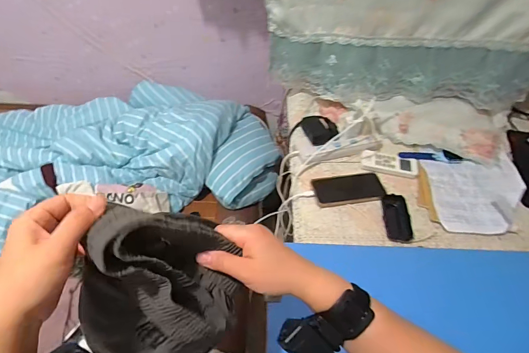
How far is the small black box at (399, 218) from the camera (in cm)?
73.1
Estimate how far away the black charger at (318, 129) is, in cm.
84.2
